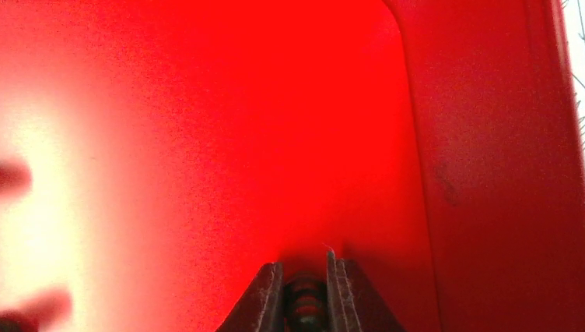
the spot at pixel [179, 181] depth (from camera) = 3.9 inches
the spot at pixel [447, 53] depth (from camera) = 3.3 inches
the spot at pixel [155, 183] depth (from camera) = 3.8 inches
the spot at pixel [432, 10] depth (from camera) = 3.4 inches
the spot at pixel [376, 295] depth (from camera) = 2.7 inches
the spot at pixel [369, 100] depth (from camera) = 4.1 inches
